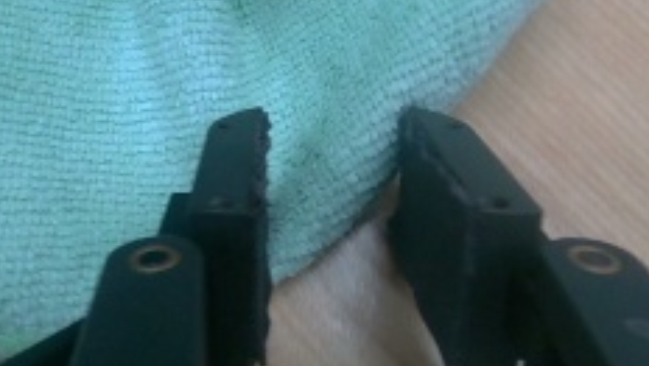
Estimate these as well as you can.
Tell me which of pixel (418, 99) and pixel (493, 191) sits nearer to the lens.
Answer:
It's pixel (493, 191).
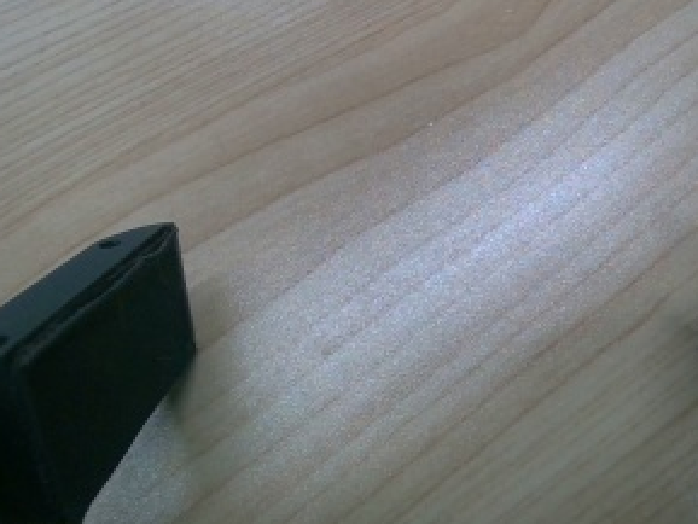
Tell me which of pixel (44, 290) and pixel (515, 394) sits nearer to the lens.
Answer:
It's pixel (44, 290).
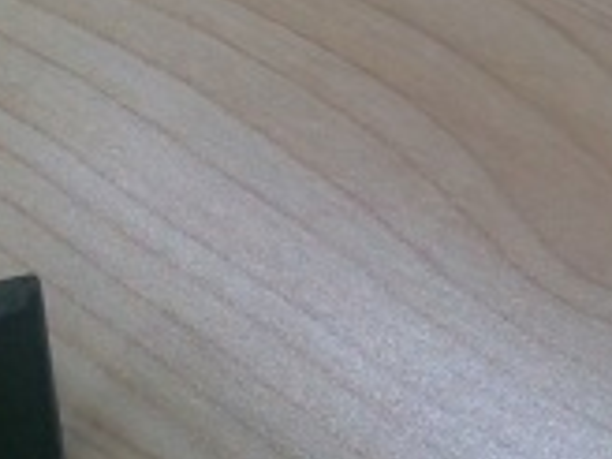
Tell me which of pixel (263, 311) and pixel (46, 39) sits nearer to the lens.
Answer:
It's pixel (263, 311).
